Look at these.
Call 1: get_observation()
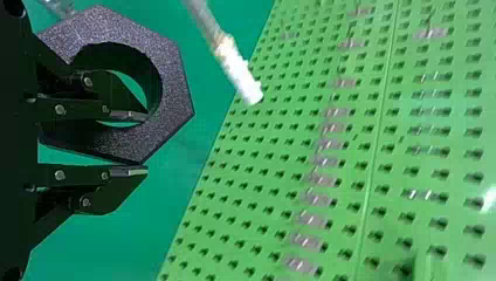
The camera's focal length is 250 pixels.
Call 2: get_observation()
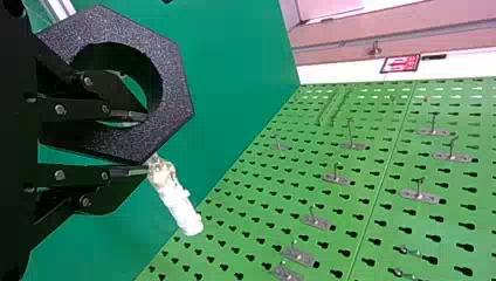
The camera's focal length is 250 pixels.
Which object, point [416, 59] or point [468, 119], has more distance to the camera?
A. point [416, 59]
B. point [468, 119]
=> A. point [416, 59]
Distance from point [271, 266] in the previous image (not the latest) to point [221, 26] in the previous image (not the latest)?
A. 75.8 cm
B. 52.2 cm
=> A. 75.8 cm
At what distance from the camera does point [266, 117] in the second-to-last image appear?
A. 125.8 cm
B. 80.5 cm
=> B. 80.5 cm
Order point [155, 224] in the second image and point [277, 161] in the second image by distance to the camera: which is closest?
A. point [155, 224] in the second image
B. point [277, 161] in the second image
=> A. point [155, 224] in the second image
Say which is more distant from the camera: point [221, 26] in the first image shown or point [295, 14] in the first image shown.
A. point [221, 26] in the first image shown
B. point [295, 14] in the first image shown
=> B. point [295, 14] in the first image shown
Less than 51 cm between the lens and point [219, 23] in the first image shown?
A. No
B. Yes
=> A. No
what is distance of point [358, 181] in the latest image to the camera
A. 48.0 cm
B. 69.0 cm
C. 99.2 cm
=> B. 69.0 cm
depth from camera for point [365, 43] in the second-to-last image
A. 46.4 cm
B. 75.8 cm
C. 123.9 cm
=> B. 75.8 cm
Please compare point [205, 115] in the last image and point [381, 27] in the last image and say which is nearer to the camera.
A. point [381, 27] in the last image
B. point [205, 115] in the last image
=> B. point [205, 115] in the last image
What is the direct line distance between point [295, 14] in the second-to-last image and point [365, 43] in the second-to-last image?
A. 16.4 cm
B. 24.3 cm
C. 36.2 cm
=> C. 36.2 cm
